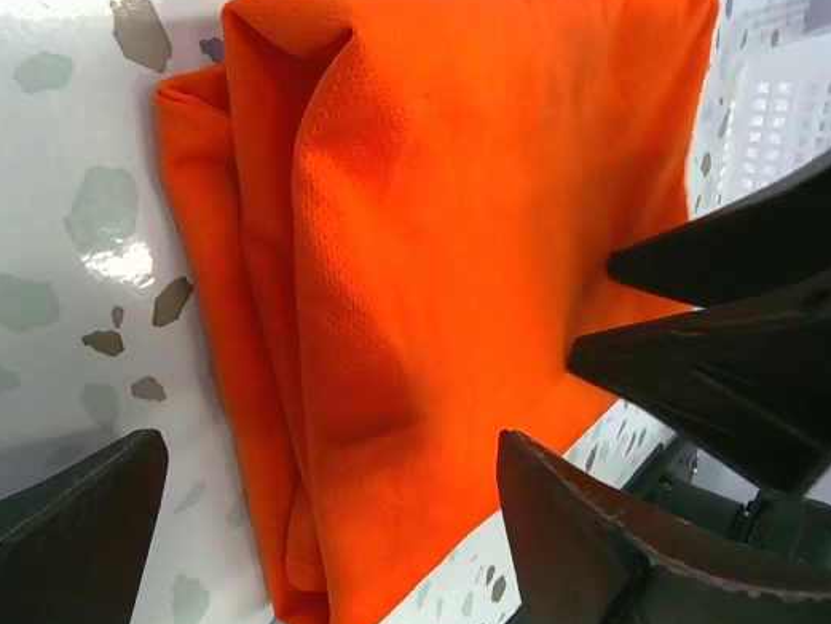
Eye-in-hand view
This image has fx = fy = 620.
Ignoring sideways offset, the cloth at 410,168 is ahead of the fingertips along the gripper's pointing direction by 1.7 in.
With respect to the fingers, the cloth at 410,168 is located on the right.
